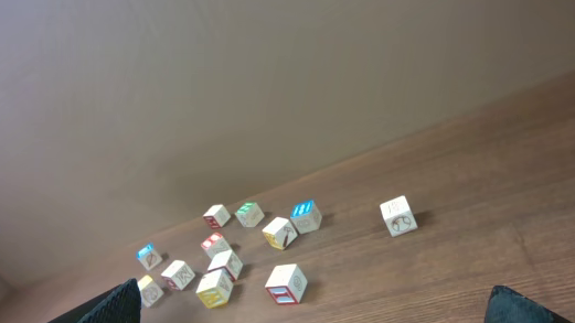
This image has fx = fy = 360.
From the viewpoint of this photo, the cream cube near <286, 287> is 36.5 centimeters away.
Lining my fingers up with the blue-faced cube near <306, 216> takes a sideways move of 1.2 centimeters left.
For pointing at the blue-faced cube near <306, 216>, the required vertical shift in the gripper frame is down.
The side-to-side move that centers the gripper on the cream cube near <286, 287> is 2.9 centimeters left.
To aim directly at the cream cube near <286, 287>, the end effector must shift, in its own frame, down.
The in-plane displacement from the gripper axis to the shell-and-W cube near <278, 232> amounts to 4.8 centimeters left and 19.8 centimeters down.
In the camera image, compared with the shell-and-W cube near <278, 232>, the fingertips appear lower.
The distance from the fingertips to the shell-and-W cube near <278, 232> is 38.2 centimeters.
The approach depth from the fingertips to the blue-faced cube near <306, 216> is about 33.4 centimeters.
